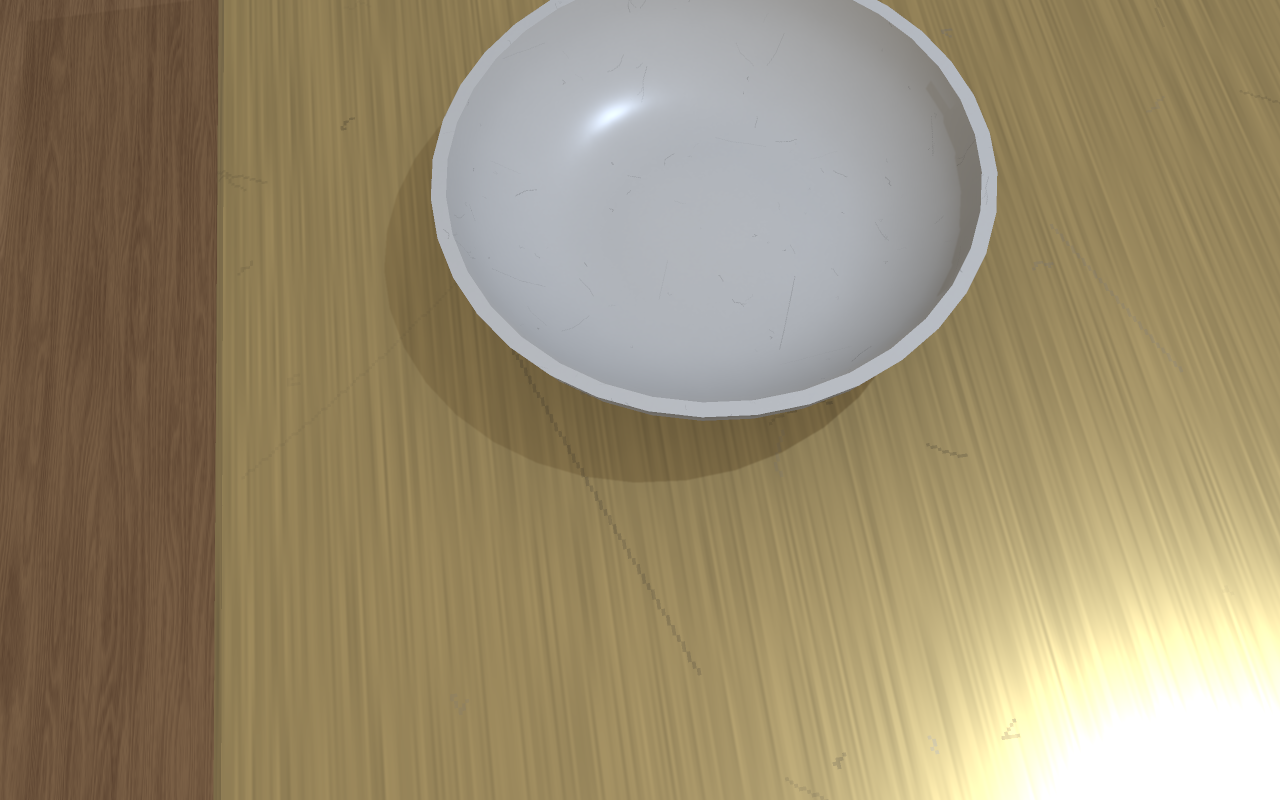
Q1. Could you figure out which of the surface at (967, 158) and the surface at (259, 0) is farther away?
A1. surface at (259, 0)

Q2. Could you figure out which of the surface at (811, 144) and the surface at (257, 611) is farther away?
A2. surface at (811, 144)

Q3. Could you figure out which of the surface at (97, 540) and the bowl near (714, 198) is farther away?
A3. surface at (97, 540)

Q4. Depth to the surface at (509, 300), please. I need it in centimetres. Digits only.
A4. 26.1

